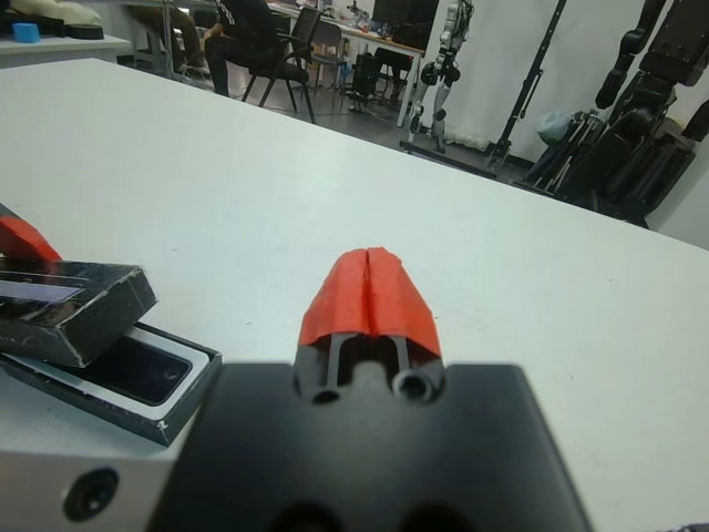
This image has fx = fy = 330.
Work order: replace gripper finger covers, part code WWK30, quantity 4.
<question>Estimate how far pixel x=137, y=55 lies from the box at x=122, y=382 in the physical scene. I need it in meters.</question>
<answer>4.47</answer>
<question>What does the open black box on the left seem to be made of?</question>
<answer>Cardboard</answer>
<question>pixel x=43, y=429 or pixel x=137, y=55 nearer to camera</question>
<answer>pixel x=43, y=429</answer>
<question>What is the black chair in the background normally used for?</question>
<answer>It is normally used for sitting on.</answer>
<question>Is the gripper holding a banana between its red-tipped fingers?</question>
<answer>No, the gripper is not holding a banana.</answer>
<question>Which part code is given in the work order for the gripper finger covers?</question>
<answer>WWK30</answer>
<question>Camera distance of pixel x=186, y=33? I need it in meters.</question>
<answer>3.26</answer>
